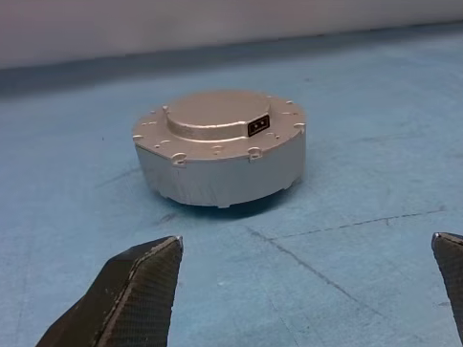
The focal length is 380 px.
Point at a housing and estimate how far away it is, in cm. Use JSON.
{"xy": [219, 160], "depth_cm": 18.9}
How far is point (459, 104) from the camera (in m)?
0.326
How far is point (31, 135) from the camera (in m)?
0.318
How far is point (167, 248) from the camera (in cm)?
9.6
